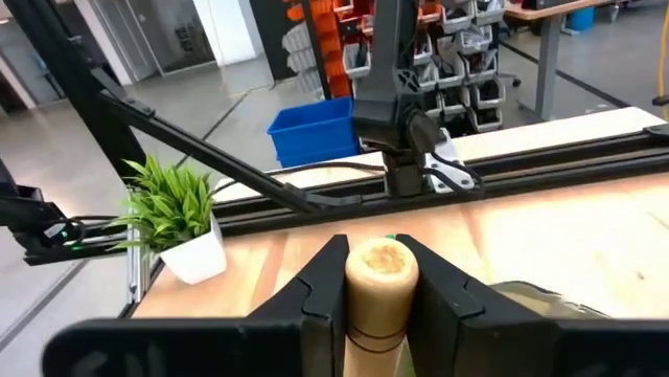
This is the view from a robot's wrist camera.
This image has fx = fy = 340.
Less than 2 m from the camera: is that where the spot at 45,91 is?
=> no
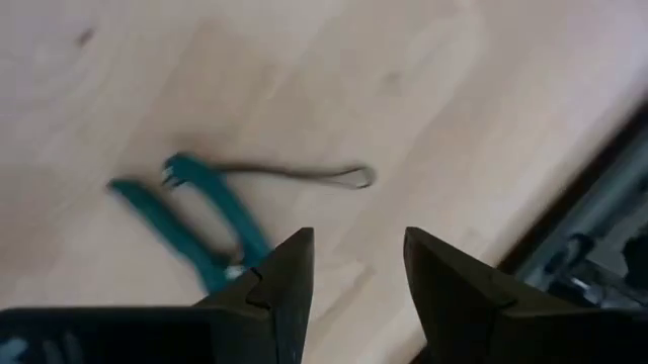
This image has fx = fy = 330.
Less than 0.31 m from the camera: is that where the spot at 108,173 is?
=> yes
